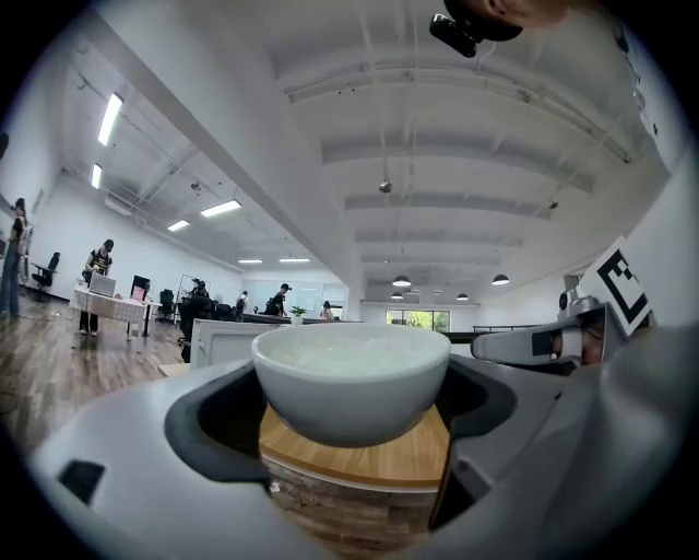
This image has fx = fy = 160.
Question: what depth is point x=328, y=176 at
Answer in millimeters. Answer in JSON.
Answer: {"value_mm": 2758}

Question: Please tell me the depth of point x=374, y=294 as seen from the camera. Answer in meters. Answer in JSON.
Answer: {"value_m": 6.624}

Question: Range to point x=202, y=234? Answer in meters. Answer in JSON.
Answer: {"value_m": 3.829}

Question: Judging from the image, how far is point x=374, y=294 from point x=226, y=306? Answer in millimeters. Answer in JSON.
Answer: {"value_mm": 5370}

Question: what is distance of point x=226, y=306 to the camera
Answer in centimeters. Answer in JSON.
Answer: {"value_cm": 200.2}

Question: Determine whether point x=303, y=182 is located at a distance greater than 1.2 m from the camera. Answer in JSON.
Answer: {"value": true}

